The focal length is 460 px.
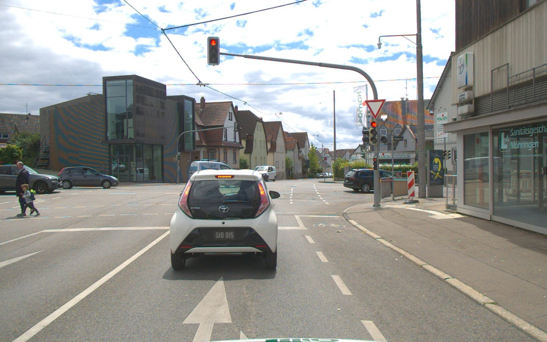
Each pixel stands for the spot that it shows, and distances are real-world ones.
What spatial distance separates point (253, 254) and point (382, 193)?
15099 millimetres

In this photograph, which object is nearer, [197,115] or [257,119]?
[197,115]

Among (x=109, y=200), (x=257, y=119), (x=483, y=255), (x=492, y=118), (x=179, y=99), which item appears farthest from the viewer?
(x=257, y=119)

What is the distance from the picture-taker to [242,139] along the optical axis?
253ft

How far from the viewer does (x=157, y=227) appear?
471 inches

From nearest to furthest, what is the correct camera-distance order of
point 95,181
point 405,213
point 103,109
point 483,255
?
point 483,255 < point 405,213 < point 95,181 < point 103,109

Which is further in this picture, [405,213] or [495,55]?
[405,213]

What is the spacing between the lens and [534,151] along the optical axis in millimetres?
9656

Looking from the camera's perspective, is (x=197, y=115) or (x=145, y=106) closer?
(x=145, y=106)

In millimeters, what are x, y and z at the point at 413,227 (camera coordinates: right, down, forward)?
(3386, 1409, 11479)

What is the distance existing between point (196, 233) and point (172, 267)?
3.08ft

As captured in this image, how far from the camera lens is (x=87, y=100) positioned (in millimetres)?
47178

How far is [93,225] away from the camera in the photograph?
1270cm

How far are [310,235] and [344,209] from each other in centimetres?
764

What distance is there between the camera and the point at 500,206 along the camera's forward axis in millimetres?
13694

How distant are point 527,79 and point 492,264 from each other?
4.47m

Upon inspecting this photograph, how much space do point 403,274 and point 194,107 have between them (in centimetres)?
5143

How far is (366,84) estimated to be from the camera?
56140mm

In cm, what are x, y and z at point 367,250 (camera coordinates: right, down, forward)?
(171, 151, 883)

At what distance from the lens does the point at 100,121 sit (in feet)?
149

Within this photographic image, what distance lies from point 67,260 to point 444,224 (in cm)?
871

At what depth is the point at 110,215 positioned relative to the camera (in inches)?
602

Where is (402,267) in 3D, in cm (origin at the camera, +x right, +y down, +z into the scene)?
(201, 152, 739)
